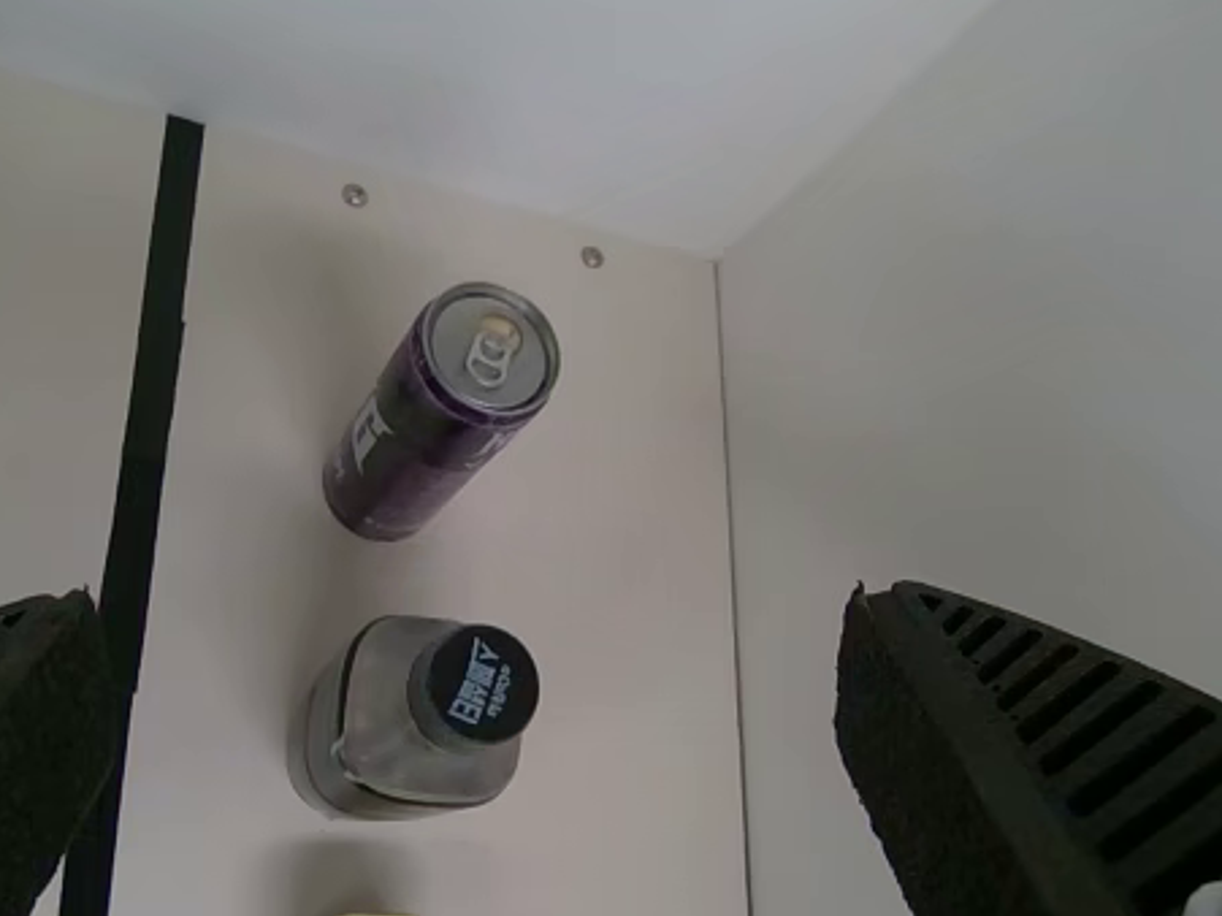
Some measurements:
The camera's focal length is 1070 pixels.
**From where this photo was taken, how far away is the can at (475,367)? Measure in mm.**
389 millimetres

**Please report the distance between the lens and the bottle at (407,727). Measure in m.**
0.350 metres

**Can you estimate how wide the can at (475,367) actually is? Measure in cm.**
5.3 centimetres

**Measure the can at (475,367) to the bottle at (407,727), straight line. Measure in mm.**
132 millimetres

